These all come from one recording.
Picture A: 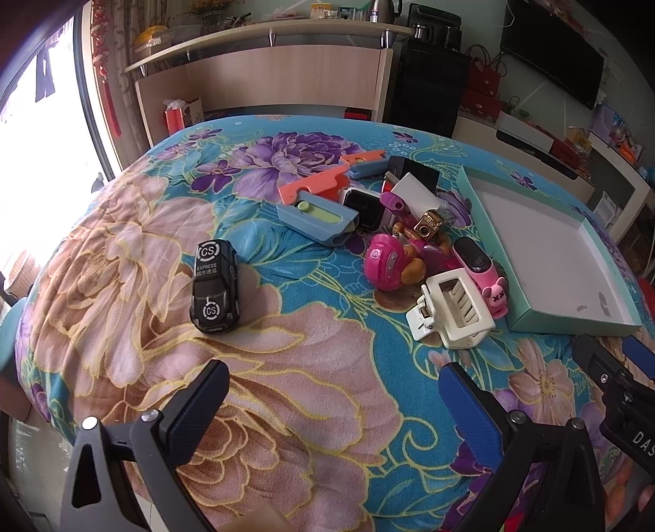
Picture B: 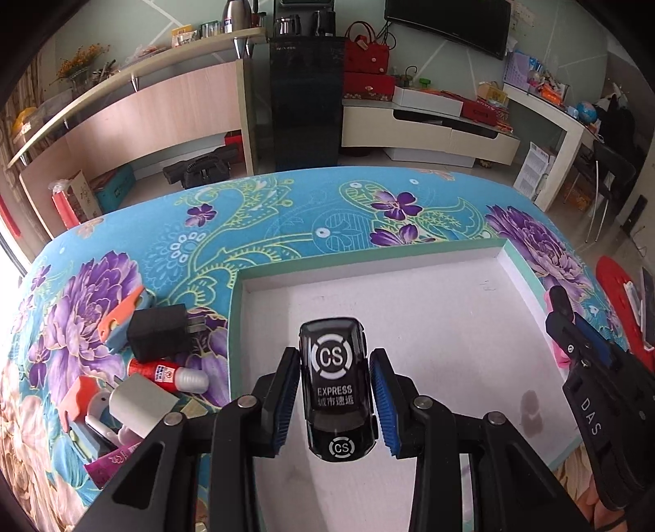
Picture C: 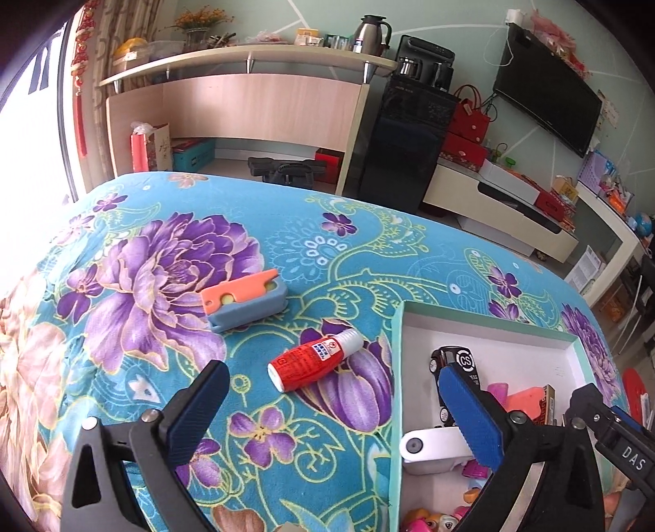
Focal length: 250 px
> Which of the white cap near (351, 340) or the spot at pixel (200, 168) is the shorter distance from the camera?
the white cap near (351, 340)
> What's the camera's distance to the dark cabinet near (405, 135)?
37.8in
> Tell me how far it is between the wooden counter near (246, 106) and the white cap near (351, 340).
55.9in
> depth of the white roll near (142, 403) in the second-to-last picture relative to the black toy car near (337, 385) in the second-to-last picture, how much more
1.0in
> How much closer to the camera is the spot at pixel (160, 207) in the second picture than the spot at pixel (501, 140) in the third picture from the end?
28.5in
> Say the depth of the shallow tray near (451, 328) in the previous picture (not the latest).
7.9in
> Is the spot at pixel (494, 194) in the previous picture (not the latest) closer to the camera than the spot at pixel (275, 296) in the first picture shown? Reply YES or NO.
NO
